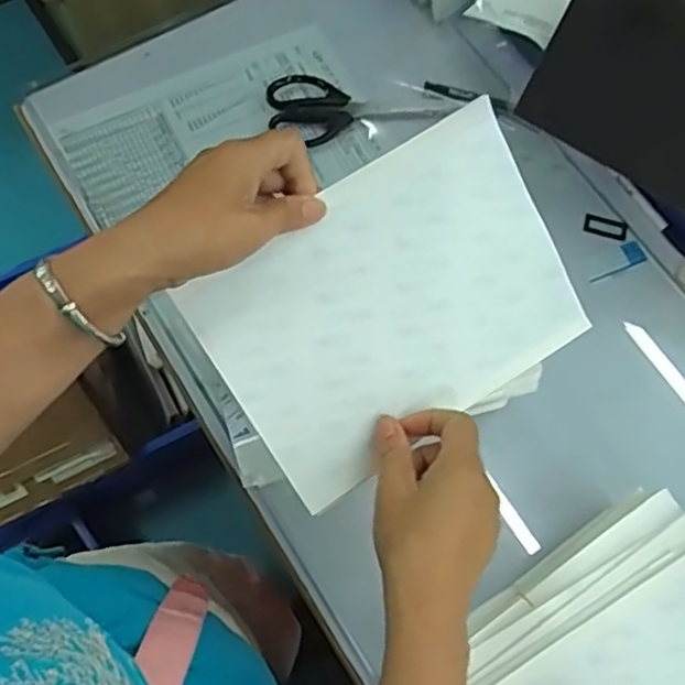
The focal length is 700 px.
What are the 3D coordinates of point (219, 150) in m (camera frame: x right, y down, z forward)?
(-0.067, -0.105, 0.383)

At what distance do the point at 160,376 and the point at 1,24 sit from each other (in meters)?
0.993

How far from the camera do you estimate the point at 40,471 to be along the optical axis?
101.1 centimetres

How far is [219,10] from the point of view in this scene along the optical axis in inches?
28.33

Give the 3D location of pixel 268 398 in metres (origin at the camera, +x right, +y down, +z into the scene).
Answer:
(-0.046, 0.035, 0.438)

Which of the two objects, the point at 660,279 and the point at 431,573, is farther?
the point at 660,279

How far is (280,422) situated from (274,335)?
5.5 cm

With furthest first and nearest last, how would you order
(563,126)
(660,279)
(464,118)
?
(660,279) → (563,126) → (464,118)

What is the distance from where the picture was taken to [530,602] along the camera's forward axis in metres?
0.477

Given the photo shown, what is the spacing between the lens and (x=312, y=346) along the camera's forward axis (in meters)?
0.440

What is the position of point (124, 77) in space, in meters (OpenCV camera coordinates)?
(-0.214, -0.261, 0.690)

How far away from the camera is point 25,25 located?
5.213 feet

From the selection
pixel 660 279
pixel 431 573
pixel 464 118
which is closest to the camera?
pixel 431 573

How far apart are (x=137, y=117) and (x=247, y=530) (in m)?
0.829

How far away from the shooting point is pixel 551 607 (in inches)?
18.57

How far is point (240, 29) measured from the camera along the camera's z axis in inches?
27.98

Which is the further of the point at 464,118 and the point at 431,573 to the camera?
the point at 464,118

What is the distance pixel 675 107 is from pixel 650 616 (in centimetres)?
41.9

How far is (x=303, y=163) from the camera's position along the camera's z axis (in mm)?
417

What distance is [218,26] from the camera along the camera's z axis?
2.334 feet

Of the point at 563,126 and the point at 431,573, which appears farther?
the point at 563,126

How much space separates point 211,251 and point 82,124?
1.263ft

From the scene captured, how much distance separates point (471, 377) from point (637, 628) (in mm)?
196
